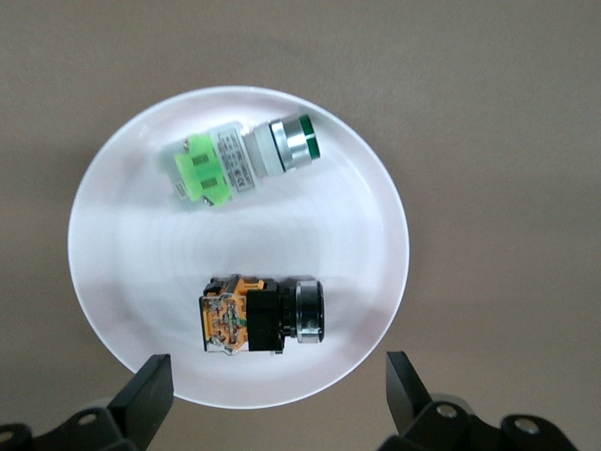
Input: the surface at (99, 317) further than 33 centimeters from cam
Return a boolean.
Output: false
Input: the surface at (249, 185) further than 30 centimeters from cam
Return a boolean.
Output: false
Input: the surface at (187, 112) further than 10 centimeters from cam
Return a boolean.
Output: true
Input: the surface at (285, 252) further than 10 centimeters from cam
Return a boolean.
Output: true
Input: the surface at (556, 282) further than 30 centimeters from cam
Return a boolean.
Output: false
